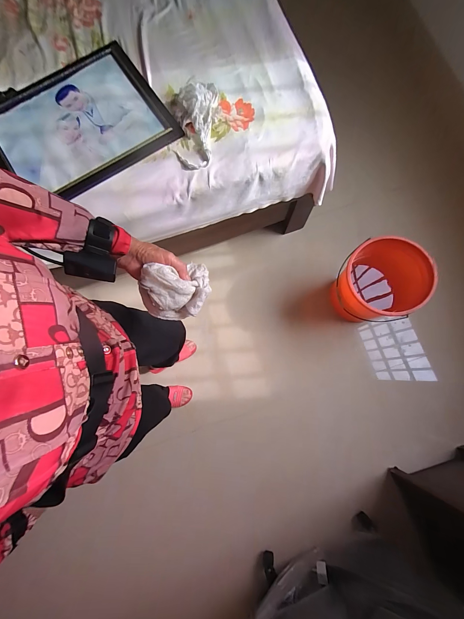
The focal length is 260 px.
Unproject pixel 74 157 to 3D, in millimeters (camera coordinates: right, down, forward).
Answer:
(-523, -492, 871)

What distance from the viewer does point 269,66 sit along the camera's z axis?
0.957 m

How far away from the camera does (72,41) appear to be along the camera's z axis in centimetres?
99.4

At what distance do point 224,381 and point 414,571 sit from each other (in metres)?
0.919

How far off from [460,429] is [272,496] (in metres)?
1.458

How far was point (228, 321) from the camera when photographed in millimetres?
1233

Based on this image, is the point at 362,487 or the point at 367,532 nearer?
the point at 367,532

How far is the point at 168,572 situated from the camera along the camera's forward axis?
3.495 ft

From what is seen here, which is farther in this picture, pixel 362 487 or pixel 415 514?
pixel 362 487

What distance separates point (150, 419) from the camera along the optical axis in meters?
0.751

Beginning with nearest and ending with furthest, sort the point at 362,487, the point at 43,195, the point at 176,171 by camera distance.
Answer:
the point at 43,195
the point at 176,171
the point at 362,487

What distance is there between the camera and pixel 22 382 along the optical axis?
7.19 inches

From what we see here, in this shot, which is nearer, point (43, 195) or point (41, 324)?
point (41, 324)

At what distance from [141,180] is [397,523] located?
1564 mm

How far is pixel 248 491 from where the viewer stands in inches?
44.12

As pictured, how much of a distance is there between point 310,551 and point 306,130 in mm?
1553

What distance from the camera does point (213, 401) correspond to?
3.771ft

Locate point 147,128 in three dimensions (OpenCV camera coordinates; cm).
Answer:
(-28.7, -59.6, 91.1)

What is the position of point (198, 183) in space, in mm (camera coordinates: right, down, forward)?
(-114, -401, 876)

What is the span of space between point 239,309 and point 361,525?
1040 millimetres

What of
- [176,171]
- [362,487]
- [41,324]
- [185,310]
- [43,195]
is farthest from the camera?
[362,487]

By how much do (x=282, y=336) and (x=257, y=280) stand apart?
1.025ft

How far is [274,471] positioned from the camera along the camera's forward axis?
1138 mm
